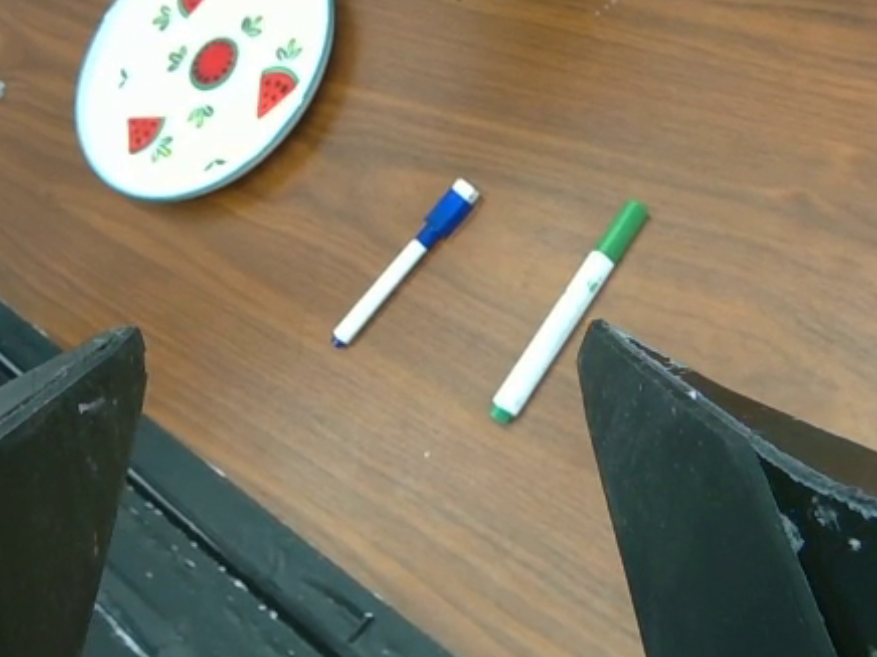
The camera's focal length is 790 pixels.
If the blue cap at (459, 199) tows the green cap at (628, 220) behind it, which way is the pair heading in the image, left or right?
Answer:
left
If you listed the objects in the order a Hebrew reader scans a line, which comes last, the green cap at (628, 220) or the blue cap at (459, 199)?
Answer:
the blue cap
